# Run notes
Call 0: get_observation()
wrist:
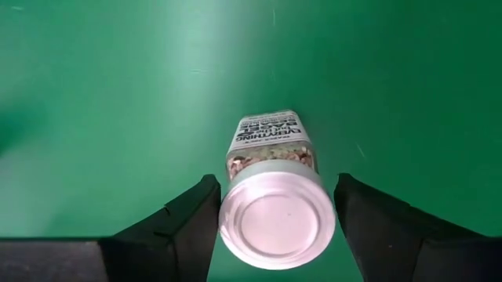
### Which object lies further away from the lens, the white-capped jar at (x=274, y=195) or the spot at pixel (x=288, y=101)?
The spot at pixel (x=288, y=101)

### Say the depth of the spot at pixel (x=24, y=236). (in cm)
22.6 cm

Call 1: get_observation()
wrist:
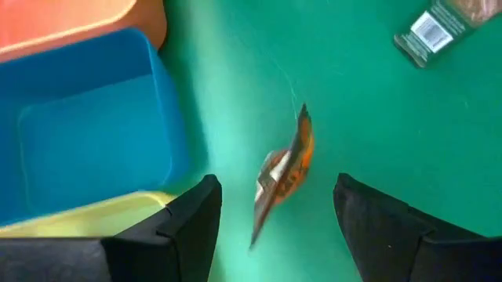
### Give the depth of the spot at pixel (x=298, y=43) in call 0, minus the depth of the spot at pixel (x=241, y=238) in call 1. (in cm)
-6.2 cm

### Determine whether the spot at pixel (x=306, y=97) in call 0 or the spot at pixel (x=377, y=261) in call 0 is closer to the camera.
The spot at pixel (x=377, y=261) in call 0

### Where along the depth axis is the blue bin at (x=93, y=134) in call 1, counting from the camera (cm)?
25.4 cm

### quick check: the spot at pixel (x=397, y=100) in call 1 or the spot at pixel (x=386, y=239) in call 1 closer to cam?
The spot at pixel (x=386, y=239) in call 1

